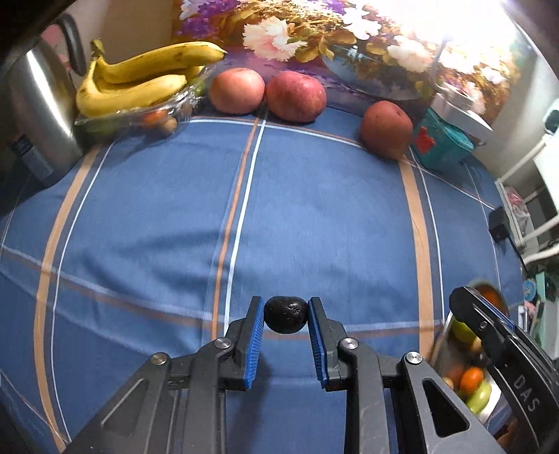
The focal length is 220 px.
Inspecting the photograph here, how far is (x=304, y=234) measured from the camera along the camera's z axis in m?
0.193

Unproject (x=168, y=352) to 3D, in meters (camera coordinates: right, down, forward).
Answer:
(-0.090, 0.084, 0.138)

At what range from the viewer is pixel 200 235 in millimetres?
176

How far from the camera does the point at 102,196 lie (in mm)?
170

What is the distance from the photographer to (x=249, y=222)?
189mm

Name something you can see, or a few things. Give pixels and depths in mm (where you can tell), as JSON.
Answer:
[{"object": "steel kettle", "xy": [38, 105]}, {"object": "small wrinkled black fruit", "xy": [285, 315], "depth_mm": 104}, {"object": "blue striped cloth", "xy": [314, 210], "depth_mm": 203}]

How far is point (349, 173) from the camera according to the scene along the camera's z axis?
22.9 centimetres

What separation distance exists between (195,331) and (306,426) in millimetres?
125

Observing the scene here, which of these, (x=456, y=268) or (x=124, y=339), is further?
(x=456, y=268)

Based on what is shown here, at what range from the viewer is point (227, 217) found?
0.611 feet

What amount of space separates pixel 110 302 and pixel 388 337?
257mm

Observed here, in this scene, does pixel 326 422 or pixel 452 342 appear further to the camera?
pixel 452 342

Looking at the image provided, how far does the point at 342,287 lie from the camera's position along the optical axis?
0.596ft

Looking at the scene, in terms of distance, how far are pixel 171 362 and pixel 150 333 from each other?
107mm

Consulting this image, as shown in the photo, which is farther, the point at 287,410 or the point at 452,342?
the point at 452,342

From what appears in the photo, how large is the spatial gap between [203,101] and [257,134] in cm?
9.4

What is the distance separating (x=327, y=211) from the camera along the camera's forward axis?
0.206 metres

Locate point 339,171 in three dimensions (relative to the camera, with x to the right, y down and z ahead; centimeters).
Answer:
(6.4, -8.5, 22.7)
